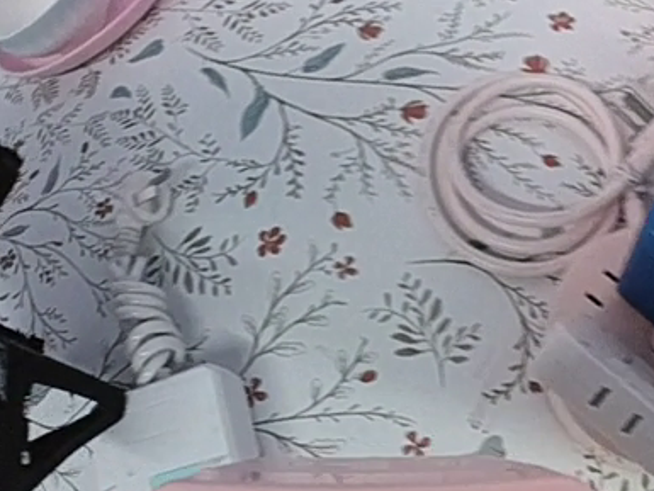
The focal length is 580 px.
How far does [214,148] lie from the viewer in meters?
0.346

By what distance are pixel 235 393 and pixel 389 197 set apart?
12.3 centimetres

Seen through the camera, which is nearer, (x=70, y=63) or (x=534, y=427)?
(x=534, y=427)

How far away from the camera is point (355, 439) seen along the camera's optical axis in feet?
0.816

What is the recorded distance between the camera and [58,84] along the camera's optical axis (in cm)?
43.8

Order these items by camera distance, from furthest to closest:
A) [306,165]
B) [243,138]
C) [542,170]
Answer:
[243,138] → [306,165] → [542,170]

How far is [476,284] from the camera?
261 millimetres

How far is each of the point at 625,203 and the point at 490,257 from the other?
74 millimetres

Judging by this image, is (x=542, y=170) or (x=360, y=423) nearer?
(x=360, y=423)

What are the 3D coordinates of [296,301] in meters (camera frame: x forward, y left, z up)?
(0.286, 0.015, -0.028)

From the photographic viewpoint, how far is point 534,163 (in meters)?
0.276

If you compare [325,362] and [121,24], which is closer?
[325,362]

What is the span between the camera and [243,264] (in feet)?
1.000

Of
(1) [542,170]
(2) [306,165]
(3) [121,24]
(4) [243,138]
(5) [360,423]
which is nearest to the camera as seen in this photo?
(5) [360,423]

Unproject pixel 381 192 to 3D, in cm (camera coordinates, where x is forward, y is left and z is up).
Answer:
(29.6, -2.8, 2.7)

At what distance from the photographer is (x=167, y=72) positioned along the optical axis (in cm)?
39.2

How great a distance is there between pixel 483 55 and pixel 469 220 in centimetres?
11.0

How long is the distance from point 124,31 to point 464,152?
29.1 centimetres

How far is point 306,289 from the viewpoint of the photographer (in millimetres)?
287

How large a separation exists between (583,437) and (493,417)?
4.0 cm

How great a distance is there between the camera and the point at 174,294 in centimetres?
31.2

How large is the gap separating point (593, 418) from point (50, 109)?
0.439m

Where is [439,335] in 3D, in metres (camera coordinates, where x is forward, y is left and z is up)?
(0.256, -0.051, -0.040)
